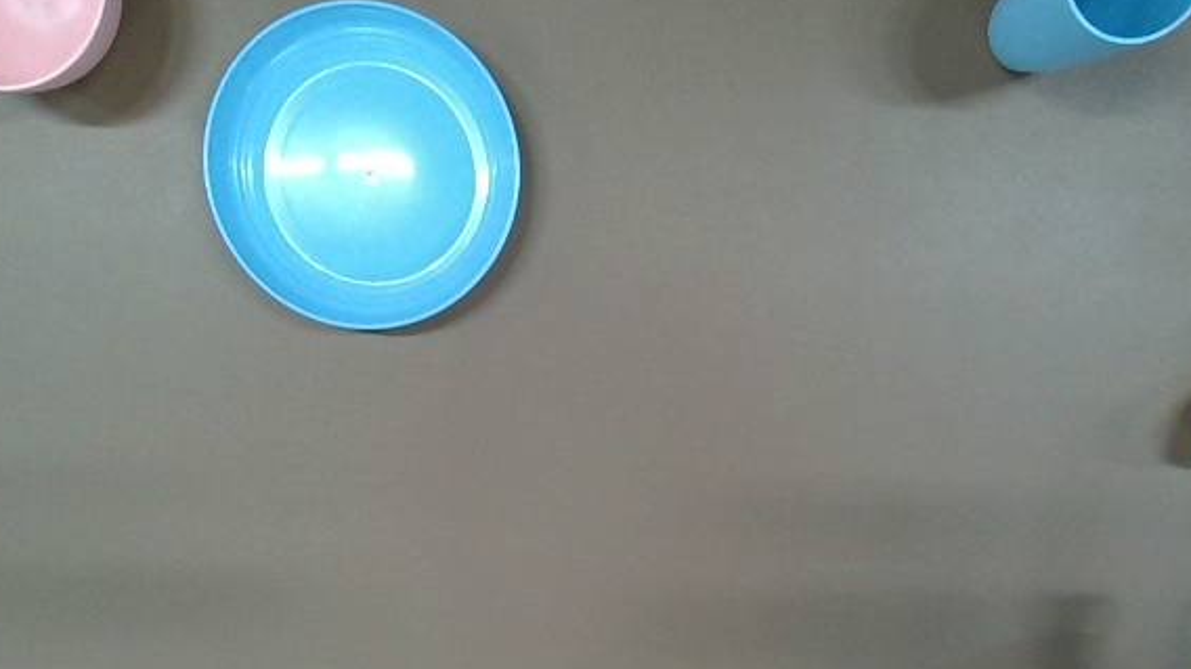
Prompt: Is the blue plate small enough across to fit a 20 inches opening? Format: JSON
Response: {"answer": true}

